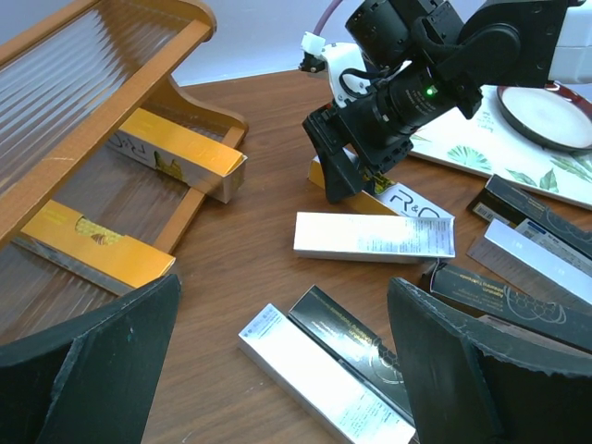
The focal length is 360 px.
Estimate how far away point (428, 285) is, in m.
0.378
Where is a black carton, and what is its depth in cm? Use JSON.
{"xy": [319, 316], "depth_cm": 33.8}
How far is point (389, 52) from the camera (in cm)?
31.1
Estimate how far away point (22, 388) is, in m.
0.064
